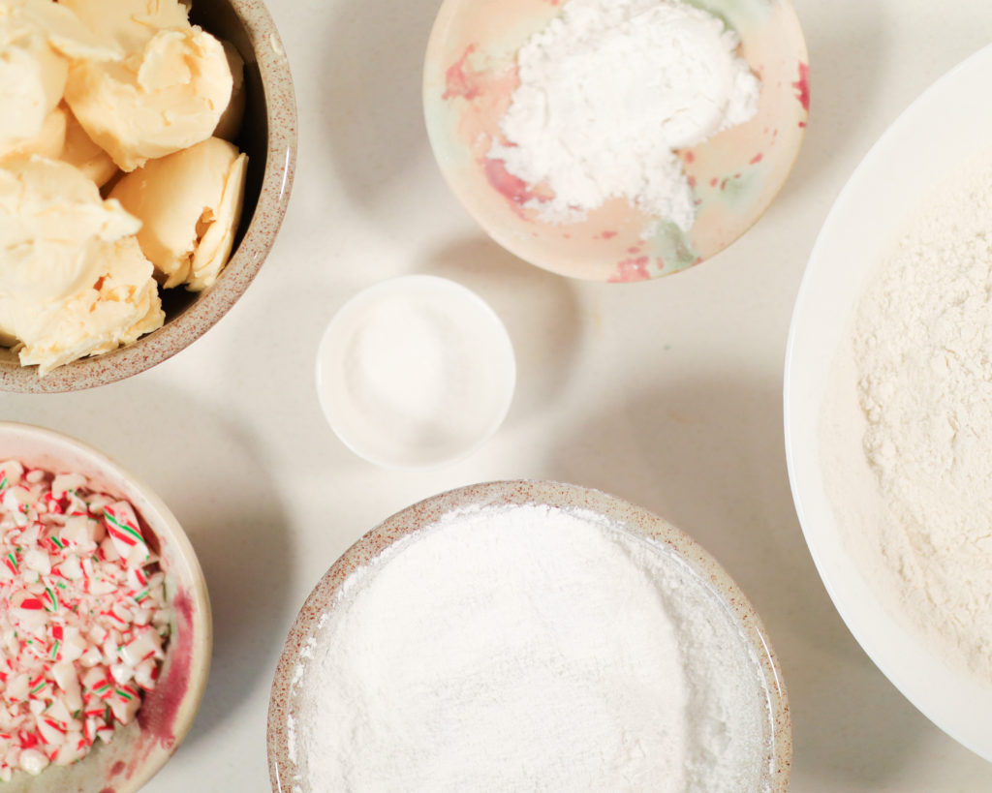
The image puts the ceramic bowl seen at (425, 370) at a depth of 446 millimetres.
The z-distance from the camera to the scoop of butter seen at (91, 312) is 380 millimetres.
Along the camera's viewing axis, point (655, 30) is 424 millimetres out.
